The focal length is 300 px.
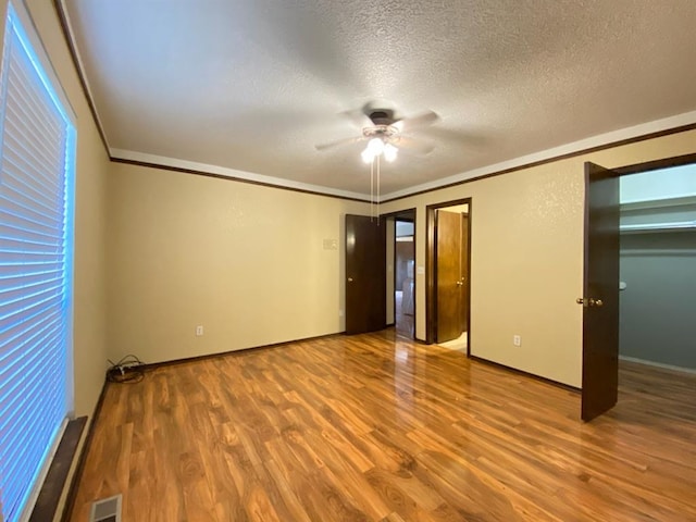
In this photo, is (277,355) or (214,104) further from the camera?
(277,355)

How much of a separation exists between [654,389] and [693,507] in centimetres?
179

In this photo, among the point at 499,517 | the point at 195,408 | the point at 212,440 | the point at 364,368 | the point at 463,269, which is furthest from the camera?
the point at 463,269

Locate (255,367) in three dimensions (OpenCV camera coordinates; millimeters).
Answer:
(-1083, 1235, 3449)

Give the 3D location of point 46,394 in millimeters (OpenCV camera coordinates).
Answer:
(-1350, 596, 1325)

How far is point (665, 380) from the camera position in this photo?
10.2 ft

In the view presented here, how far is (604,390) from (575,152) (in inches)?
85.5

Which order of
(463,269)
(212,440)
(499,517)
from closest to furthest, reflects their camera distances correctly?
(499,517)
(212,440)
(463,269)

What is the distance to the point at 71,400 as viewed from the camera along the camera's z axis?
1.67 m

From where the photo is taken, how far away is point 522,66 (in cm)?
176

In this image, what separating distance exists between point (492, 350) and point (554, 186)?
1968 mm

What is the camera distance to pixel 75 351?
5.70 feet

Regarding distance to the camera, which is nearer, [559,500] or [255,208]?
[559,500]

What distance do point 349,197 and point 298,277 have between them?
5.39 feet

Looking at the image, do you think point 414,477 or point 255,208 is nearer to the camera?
point 414,477

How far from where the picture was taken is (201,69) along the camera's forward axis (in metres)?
1.80

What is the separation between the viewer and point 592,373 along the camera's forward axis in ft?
7.64

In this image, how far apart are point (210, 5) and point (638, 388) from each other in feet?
14.9

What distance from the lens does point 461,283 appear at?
15.9 feet

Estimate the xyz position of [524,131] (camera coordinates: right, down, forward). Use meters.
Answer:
(1.57, -1.16, 2.63)

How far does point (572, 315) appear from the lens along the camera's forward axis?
2.89 m

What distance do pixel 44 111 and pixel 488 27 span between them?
208 cm

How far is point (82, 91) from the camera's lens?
189 cm
